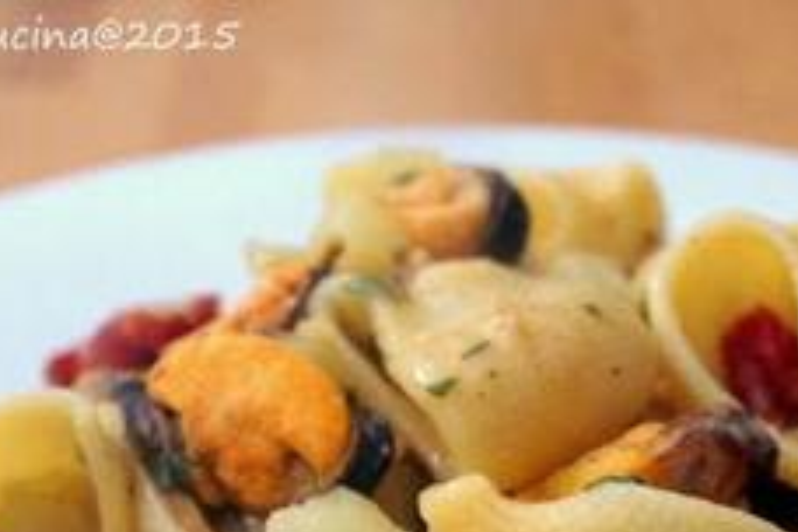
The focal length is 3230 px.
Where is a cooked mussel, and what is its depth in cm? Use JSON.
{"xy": [673, 460], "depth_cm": 33.9}
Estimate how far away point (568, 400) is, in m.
0.346
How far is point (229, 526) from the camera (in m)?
0.355
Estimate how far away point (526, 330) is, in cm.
34.7
